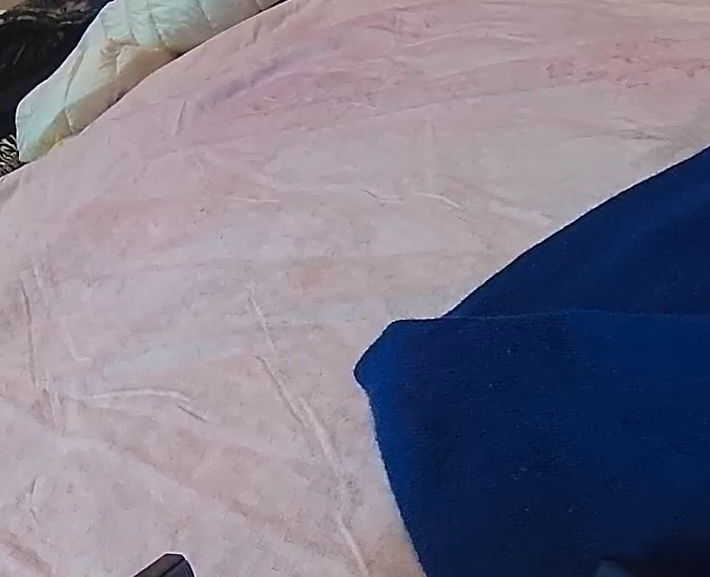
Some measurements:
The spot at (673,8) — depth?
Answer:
462 mm
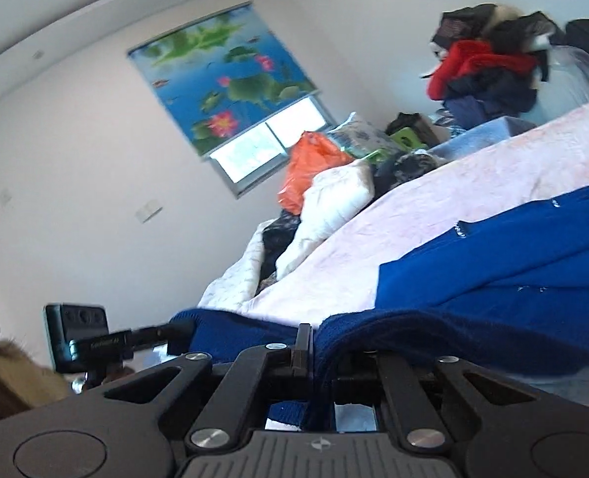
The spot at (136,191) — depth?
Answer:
2404 mm
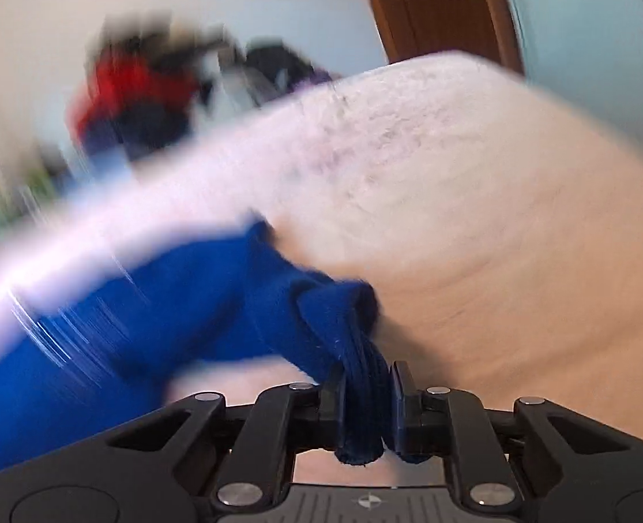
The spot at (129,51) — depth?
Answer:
1809 mm
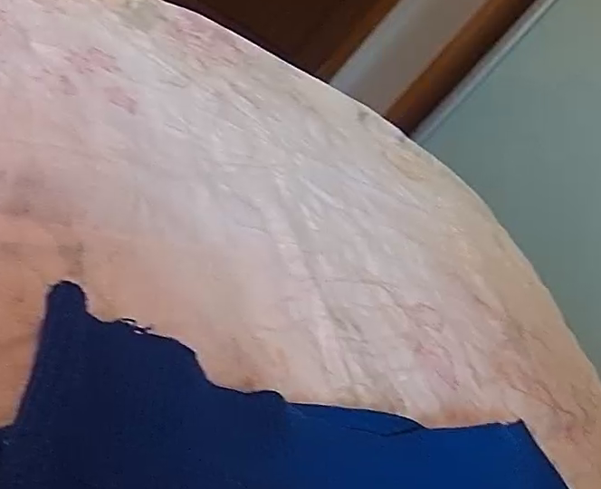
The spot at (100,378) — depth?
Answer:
175 mm
